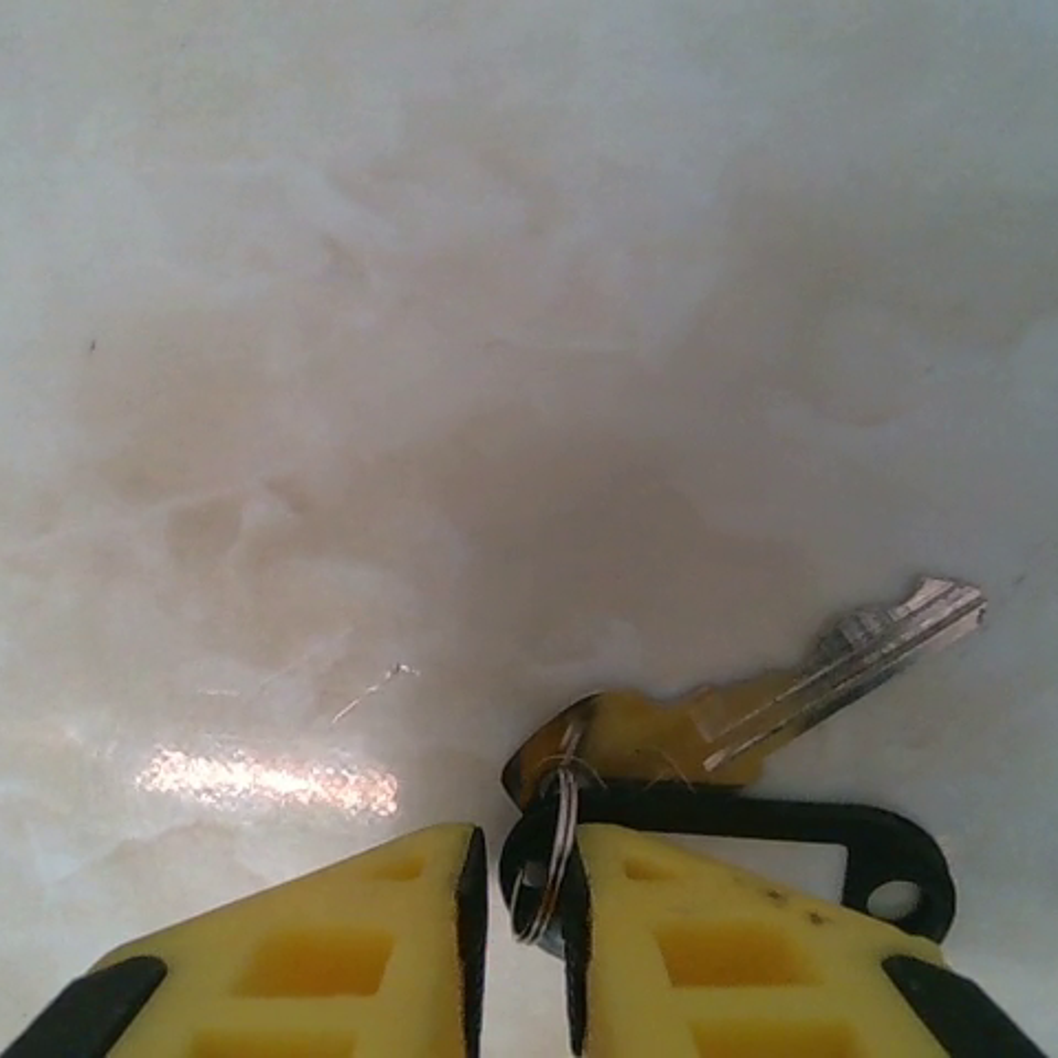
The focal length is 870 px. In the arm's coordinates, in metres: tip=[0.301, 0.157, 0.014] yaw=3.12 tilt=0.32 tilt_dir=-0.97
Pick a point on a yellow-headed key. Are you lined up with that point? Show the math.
Yellow-headed key: at (807, 682)
Going straight down, the gripper lands at: (532, 847)
Offset right in the picture ≈ 0.029 m
Offset up in the picture ≈ 0.021 m
Picture right, in the arm's axes = (cos(yaw), sin(yaw)) = (cos(3.12), sin(3.12)) = (-1.000, 0.022)
Picture up, in the arm's axes = (-sin(yaw), cos(yaw)) = (-0.022, -1.000)
Move = offset right · picture right + offset up · picture up = 0.029 · (-1.000, 0.022) + 0.021 · (-0.022, -1.000) = (-0.029, -0.020) m
Target = tip + move = (0.301, 0.157) + (-0.029, -0.020) = (0.272, 0.137) m
Length of the move = √((-0.029)² + (-0.020)²) = 0.035 m
Lined up (within 0.02 m)? 0.035 ≥ 0.02, so no
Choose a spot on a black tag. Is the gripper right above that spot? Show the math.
Black tag: at (785, 827)
Going straight down, the gripper lands at: (532, 847)
Offset right in the picture ≈ 0.027 m
Offset up in the picture ≈ 0.005 m
Picture right, in the arm's axes = (cos(yaw), sin(yaw)) = (cos(3.12), sin(3.12)) = (-1.000, 0.022)
Picture up, in the arm's axes = (-sin(yaw), cos(yaw)) = (-0.022, -1.000)
Move = offset right · picture right + offset up · picture up = 0.027 · (-1.000, 0.022) + 0.005 · (-0.022, -1.000) = (-0.027, -0.004) m
Target = tip + move = (0.301, 0.157) + (-0.027, -0.004) = (0.274, 0.153) m
Length of the move = √((-0.027)² + (-0.004)²) = 0.027 m
Lined up (within 0.02 m)? 0.027 ≥ 0.02, so no
